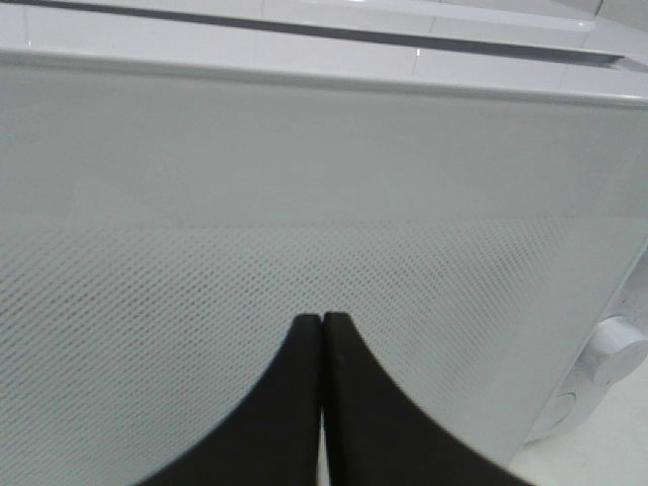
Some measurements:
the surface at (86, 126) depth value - 13.1 cm
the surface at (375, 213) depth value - 16.8 cm
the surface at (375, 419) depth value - 7.4 cm
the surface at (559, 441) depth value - 35.2 cm
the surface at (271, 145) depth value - 14.7 cm
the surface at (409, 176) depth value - 16.5 cm
